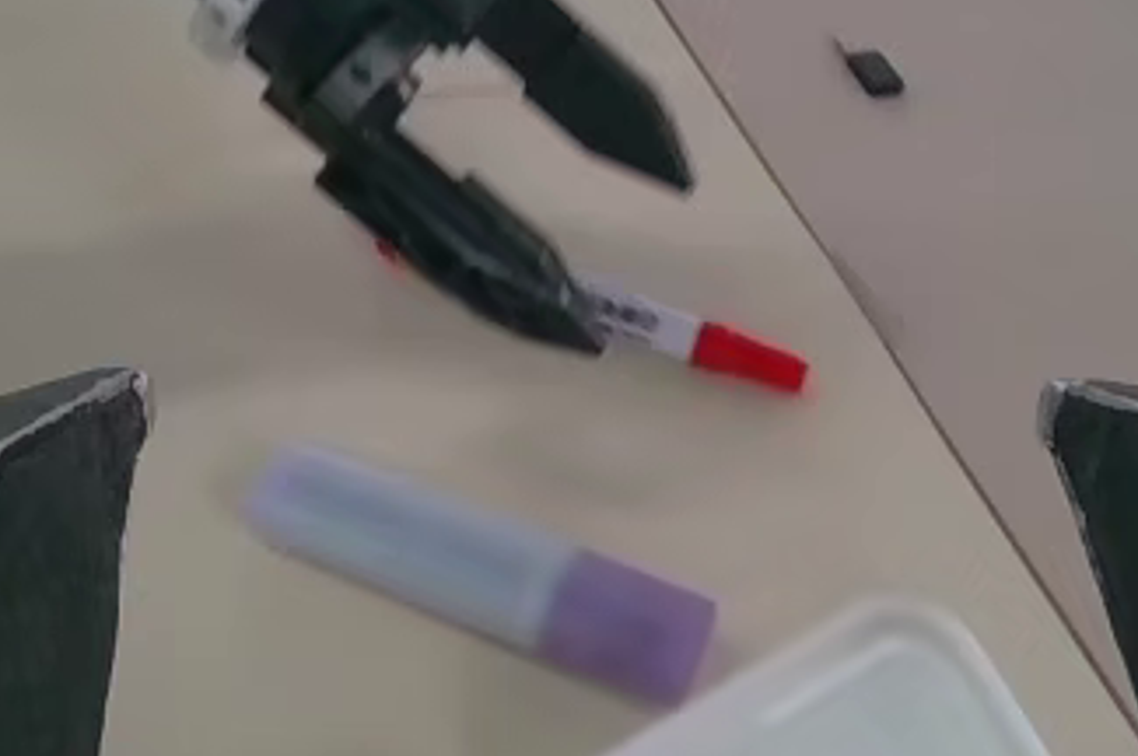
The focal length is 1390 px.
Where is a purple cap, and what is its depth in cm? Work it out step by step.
Pixel: (632, 631)
Opposite edges: (551, 599), (701, 657)
Apparent size = √((701 − 551)² + (657 − 599)²) = 161 px
Physical size ≈ 3.5 cm
Distance from the camera = focal length × physical size / apparent size = 1390 × 3.5 / 161 = 30.2 cm
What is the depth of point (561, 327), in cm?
34.8
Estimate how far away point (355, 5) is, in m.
0.312
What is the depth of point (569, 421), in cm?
35.9
